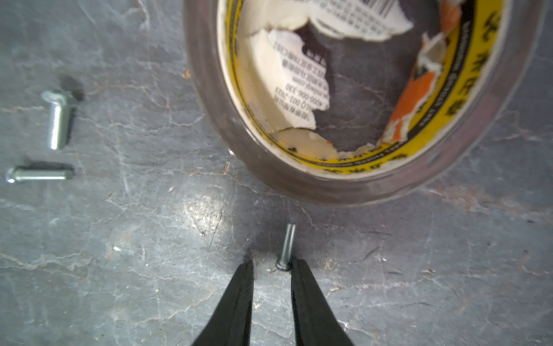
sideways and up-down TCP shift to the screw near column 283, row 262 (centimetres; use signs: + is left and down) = [-0.5, -0.4]
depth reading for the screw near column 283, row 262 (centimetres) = 9.8
